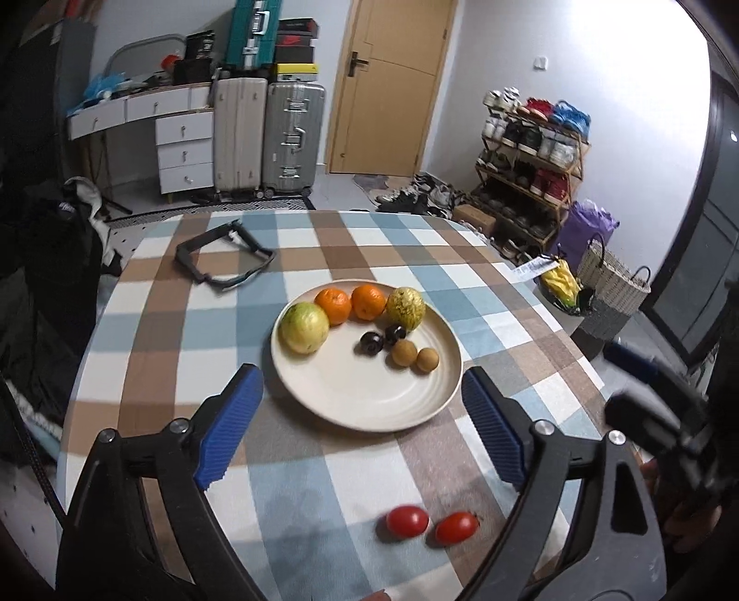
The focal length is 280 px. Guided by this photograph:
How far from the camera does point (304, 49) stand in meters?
1.223

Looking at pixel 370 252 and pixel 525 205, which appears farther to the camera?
pixel 525 205

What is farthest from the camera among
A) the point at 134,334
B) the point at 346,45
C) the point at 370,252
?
the point at 346,45

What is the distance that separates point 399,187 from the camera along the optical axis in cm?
223.0

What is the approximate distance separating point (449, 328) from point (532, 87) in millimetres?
1993

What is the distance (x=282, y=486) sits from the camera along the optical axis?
177mm

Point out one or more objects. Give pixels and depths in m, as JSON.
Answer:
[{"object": "bumpy yellow-green oval fruit", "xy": [405, 308], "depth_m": 0.308}, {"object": "yellow-green round guava", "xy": [304, 327], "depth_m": 0.258}]

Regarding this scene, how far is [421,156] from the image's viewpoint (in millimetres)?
2413

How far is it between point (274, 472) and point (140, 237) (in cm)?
149.9

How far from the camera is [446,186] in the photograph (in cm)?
208.5

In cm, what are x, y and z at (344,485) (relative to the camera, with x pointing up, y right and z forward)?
(-15.6, -1.4, 18.8)

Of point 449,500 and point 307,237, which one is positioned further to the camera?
point 307,237

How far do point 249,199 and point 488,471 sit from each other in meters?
1.740

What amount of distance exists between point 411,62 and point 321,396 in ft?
8.299

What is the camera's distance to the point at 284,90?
49.06 inches

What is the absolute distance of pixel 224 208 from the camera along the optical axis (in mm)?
1450

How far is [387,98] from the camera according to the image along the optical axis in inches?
76.46

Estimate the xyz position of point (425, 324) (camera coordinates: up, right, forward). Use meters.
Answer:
(-0.042, 0.077, 0.338)
